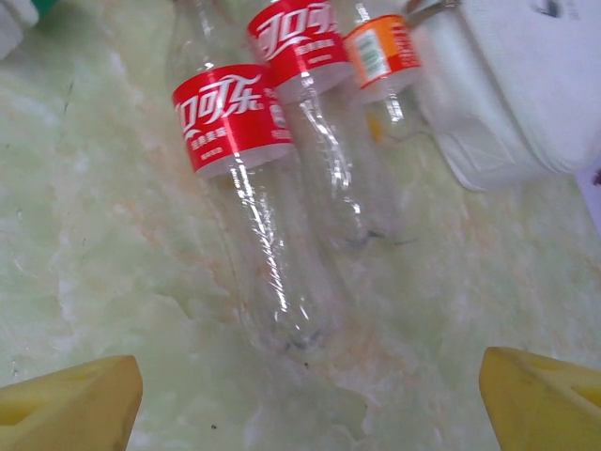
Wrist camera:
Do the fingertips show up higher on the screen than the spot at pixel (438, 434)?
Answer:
Yes.
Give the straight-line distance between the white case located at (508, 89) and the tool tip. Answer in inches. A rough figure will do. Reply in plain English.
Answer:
Straight-line range from the fingertips to the white case located at (508, 89): 11 inches.
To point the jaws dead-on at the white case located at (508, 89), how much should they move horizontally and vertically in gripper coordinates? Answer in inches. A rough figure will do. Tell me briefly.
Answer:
You'd move 6 inches to the right and 2 inches up.
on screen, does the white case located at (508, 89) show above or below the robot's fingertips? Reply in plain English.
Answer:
In the photo, the white case located at (508, 89) is above the robot's fingertips.
